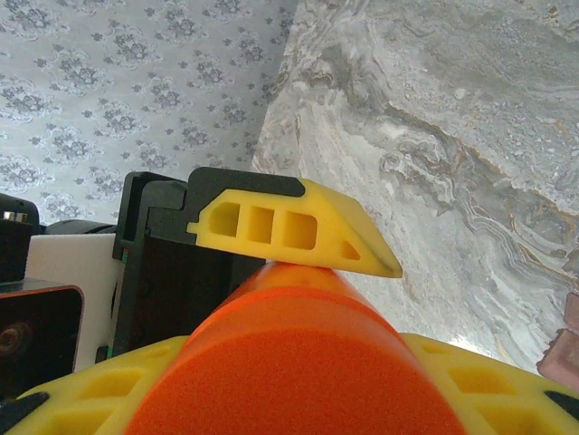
Straight-line range from the fingertips to the orange cap: 5 cm.
